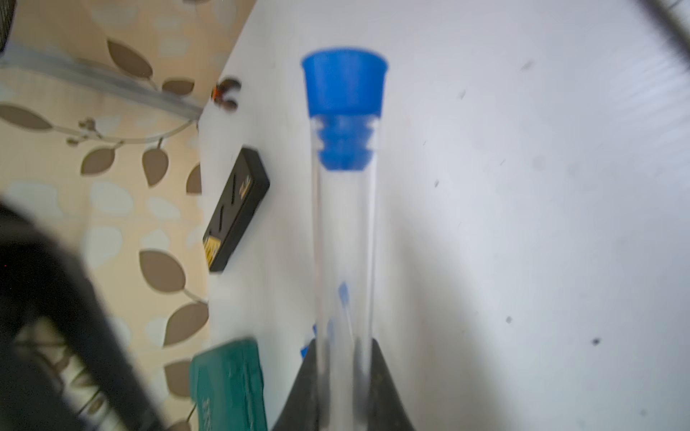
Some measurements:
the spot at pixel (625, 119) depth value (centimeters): 12.9
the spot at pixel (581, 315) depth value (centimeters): 13.6
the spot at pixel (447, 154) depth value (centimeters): 19.3
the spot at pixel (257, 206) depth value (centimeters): 40.5
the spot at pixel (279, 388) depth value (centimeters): 33.4
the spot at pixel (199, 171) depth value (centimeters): 66.9
